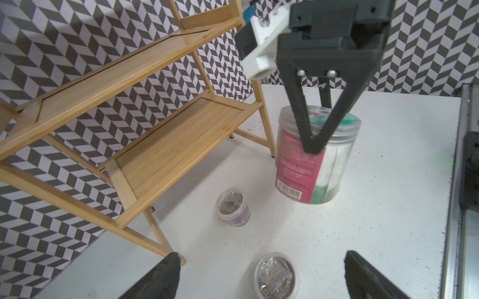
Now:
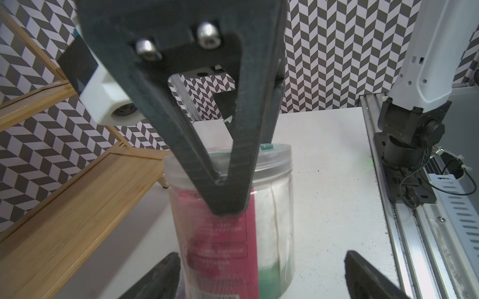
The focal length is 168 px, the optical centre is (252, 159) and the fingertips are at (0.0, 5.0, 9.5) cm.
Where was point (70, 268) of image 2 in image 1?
[183, 169]
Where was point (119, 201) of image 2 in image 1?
[211, 134]
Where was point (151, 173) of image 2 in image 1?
[235, 119]
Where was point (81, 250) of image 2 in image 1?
[189, 160]
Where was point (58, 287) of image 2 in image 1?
[177, 177]
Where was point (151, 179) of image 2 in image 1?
[235, 123]
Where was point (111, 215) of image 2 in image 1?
[207, 143]
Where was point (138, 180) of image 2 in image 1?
[225, 122]
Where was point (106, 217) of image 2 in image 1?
[204, 143]
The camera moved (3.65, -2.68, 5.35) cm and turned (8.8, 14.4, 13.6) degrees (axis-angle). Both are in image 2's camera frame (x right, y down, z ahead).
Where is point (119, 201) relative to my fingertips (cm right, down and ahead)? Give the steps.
Same point in image 1: (211, 134)
Lens distortion: small
Corrected for the turn = (211, 134) rotated by (-8.8, -14.4, -13.6) degrees = (161, 175)
Disparity in x = 161 - 119 = 42 px
Pixels from centre = 161 - 252 = -91 px
Depth = (focal length · move right - pixels from centre · move ahead) / disparity = (168 · 3.65 - (-91) · 5.35) / 42 = (613.2 - (-486.85)) / 42 = 1100.05 / 42 = 26.2 cm
Right of the camera ≈ -21.0 cm
Down from the camera ≈ 6.1 cm
Offset = (right, down, depth) - fingertips = (-21.0, 6.1, 26.2) - (0.0, 5.0, 9.5) = (-21.0, 1.1, 16.7) cm
Between the fingers? no
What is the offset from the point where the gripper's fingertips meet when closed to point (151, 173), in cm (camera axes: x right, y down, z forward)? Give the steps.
Same point in image 1: (235, 119)
Lens distortion: small
Corrected for the turn = (235, 119) rotated by (-8.8, -14.4, -13.6) degrees = (185, 154)
Disparity in x = 185 - 151 = 34 px
Pixels from centre = 185 - 252 = -67 px
Depth = (focal length · move right - pixels from centre · move ahead) / disparity = (168 · 3.65 - (-67) · 5.35) / 34 = (613.2 - (-358.45)) / 34 = 971.65 / 34 = 28.6 cm
Right of the camera ≈ -17.4 cm
Down from the camera ≈ 2.2 cm
Offset = (right, down, depth) - fingertips = (-17.4, 2.2, 28.6) - (0.0, 5.0, 9.5) = (-17.4, -2.8, 19.1) cm
Between the fingers? no
